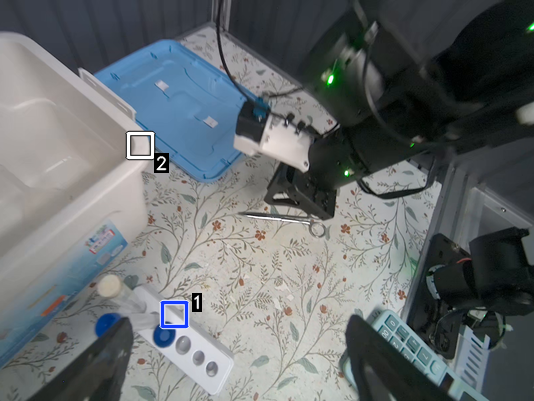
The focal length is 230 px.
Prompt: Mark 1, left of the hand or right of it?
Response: left

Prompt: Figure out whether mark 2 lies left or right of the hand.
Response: left

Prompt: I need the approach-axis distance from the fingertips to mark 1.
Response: 0.122 metres

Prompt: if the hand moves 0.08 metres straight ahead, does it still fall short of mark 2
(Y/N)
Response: Y

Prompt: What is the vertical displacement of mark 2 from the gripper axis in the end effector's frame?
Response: 0.035 metres up

